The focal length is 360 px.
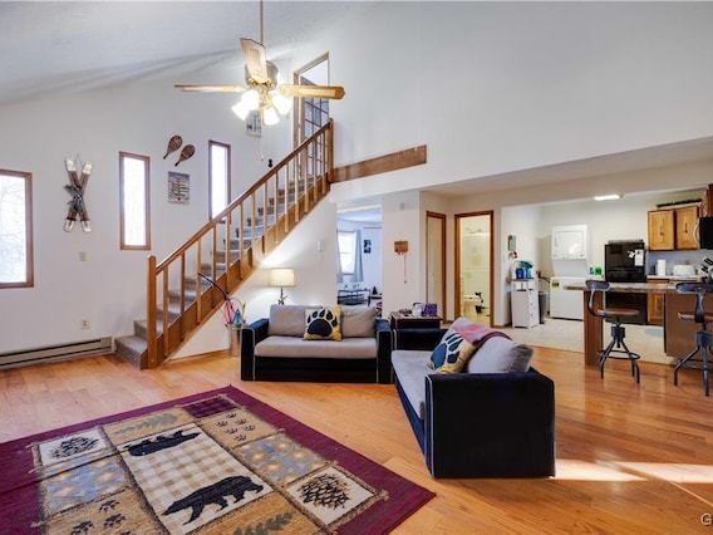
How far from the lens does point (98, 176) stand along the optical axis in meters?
4.77

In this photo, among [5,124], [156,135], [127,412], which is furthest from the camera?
[156,135]

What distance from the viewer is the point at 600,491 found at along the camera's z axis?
196cm

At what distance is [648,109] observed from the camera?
141 inches

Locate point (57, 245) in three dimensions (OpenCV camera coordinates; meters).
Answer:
(-3.81, -0.28, 4.43)

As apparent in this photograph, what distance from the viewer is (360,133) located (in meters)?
5.97

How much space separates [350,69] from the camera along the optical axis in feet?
20.2

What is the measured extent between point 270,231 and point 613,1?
15.4 ft

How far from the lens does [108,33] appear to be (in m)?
2.98

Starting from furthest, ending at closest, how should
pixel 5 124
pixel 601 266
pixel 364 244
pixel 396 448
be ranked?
pixel 364 244
pixel 601 266
pixel 5 124
pixel 396 448

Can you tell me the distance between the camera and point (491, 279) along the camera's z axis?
257 inches

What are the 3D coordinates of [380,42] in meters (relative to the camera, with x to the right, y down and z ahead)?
(0.38, -3.58, 5.71)

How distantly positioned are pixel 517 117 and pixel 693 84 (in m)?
1.50

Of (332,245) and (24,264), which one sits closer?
(24,264)

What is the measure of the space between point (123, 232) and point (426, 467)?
5020mm

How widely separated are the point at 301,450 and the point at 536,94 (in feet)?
14.4

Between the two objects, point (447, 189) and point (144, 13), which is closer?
point (144, 13)

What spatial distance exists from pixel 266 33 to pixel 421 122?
2462 millimetres

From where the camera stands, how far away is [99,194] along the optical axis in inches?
189

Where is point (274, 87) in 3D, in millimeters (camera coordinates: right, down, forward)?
(-721, -1575, 3109)

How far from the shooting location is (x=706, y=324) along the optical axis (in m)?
3.78

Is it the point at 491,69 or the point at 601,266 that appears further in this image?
the point at 601,266

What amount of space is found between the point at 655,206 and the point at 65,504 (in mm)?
9003
